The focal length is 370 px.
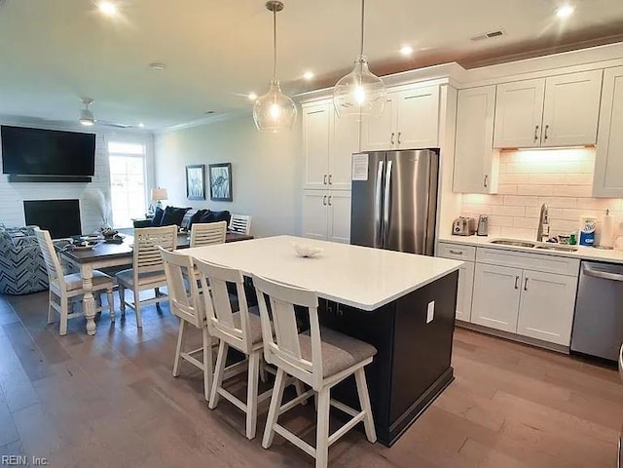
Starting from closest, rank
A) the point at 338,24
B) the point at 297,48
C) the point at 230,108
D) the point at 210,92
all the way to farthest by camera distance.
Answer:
the point at 338,24 → the point at 297,48 → the point at 210,92 → the point at 230,108

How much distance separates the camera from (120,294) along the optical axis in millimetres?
4102

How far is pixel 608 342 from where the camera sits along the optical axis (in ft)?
9.55

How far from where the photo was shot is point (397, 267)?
2348 mm

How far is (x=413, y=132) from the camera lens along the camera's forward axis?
11.9ft

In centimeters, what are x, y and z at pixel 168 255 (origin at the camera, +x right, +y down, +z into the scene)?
(-94, 14, 243)

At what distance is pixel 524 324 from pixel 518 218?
3.53 ft

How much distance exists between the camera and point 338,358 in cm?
183

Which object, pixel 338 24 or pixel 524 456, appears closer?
pixel 524 456

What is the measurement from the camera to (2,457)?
1.94 metres

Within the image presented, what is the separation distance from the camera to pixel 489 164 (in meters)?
3.55

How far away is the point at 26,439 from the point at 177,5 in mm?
2838

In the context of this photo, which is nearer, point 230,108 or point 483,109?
point 483,109

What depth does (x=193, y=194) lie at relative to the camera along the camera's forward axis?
24.5 feet

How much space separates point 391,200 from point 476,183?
84cm

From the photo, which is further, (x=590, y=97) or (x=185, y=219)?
(x=185, y=219)

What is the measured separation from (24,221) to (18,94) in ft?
10.3

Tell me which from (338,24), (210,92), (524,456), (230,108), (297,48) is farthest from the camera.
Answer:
(230,108)

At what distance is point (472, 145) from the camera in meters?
3.62

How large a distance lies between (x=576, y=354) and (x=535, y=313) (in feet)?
1.46

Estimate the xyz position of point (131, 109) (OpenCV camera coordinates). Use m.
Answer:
(-2.96, -2.04, 6.09)

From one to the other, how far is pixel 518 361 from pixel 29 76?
19.1ft

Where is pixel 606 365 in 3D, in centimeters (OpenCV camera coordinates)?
(239, 106, 299)
